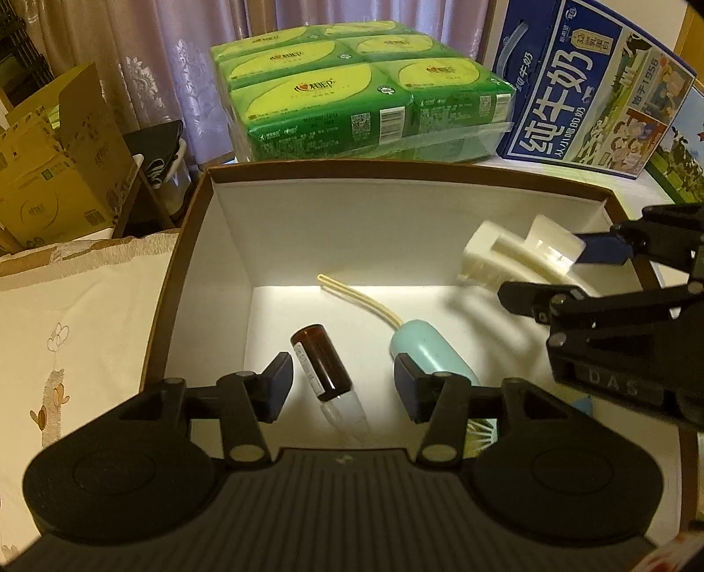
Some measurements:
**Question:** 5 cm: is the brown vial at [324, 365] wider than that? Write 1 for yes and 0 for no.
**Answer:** 0

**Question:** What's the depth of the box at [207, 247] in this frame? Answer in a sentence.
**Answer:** The depth of the box at [207, 247] is 15.0 cm.

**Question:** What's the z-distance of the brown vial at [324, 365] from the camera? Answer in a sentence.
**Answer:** Looking through the camera, the brown vial at [324, 365] is about 19.0 cm away.

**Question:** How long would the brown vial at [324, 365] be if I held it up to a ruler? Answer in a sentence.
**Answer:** A ruler laid along the brown vial at [324, 365] would read about 4.8 cm.

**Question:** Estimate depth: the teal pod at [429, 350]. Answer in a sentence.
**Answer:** From where the picture was taken, the teal pod at [429, 350] is about 19.4 cm away.

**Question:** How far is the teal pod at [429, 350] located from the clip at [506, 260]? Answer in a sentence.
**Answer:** The segment joining the teal pod at [429, 350] and the clip at [506, 260] has a length of 7.3 cm.

